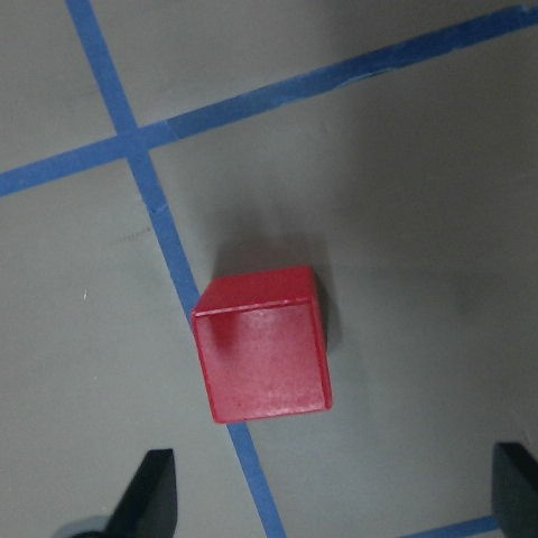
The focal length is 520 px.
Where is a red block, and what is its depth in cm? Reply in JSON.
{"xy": [258, 319], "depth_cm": 19.8}
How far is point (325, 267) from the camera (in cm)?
24.1
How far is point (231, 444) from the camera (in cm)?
26.6
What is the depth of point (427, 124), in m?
0.222
